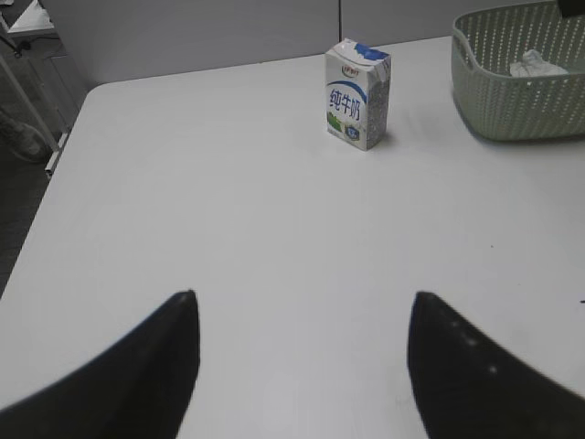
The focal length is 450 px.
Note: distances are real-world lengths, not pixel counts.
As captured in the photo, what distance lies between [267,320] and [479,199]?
0.237 metres

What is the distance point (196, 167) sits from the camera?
0.517 metres

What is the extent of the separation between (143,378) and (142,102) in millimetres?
593

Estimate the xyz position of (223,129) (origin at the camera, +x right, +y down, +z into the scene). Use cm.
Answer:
(-8.7, -9.4, 56.3)

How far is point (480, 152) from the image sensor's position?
490mm

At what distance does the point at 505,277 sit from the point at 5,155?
6.206 feet

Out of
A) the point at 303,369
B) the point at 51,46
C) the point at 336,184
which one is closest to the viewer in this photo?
the point at 303,369

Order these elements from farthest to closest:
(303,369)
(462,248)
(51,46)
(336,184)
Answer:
(51,46)
(336,184)
(462,248)
(303,369)

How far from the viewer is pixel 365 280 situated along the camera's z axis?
1.280 ft

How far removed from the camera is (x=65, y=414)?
6.7cm

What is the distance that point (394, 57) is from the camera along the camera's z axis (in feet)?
2.106

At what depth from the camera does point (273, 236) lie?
434 millimetres

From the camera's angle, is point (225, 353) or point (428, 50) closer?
point (225, 353)

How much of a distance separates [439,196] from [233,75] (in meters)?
0.354

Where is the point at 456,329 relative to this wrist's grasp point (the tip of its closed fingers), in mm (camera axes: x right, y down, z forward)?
(32, -9, -25)

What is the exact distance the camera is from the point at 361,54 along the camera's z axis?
1.508 feet

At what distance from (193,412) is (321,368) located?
98 mm

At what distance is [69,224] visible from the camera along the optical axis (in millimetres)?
473

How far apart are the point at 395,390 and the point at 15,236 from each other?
1.481 metres

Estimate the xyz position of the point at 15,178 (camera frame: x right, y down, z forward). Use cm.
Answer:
(-100.3, -9.3, 164.6)

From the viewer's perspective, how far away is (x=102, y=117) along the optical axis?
1.990 feet

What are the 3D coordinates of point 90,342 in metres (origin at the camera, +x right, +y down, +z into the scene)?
(-0.166, 0.114, 0.374)

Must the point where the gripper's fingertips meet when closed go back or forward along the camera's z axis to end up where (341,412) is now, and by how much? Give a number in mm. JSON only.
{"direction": "forward", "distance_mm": 197}

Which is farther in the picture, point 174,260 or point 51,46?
point 51,46

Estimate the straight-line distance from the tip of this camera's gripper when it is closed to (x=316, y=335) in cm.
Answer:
24.9

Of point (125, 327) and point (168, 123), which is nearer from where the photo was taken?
point (125, 327)

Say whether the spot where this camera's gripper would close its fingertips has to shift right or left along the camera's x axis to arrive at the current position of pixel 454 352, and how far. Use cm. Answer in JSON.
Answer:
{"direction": "right", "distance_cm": 2.9}
